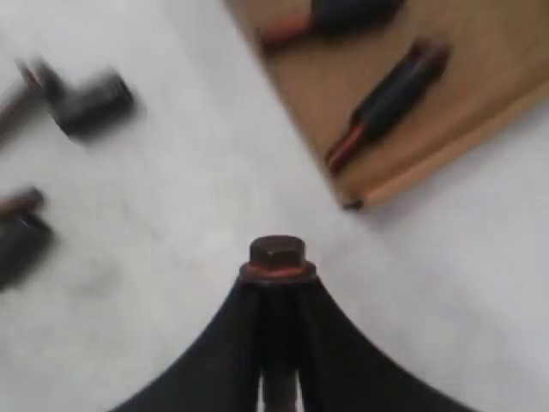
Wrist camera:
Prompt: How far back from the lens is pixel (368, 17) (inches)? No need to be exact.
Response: The depth is 8in.

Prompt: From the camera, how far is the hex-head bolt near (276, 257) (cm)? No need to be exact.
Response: Roughly 11cm from the viewpoint.

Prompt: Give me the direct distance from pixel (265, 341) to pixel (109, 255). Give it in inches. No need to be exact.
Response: 5in

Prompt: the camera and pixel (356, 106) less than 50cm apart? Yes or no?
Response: Yes

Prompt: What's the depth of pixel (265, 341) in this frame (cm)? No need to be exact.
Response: Around 11cm.

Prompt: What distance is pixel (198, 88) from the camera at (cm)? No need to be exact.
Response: 21cm.

